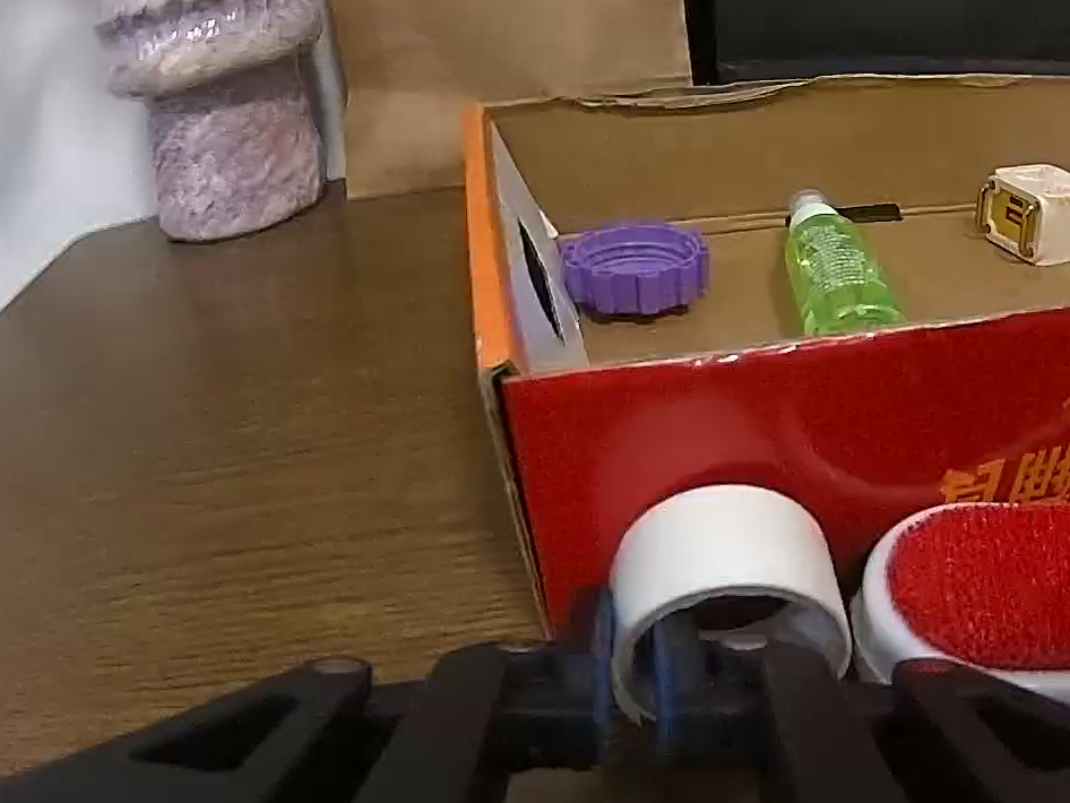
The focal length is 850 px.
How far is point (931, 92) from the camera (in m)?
0.36
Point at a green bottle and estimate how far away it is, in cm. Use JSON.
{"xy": [837, 267], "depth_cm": 26.7}
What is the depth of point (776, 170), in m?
0.37
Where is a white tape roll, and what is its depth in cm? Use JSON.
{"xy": [724, 561], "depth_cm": 13.8}
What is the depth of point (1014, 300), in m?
0.31
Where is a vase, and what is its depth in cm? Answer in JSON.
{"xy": [209, 29], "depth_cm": 36.9}
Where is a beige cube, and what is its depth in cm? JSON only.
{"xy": [1035, 210], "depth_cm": 32.1}
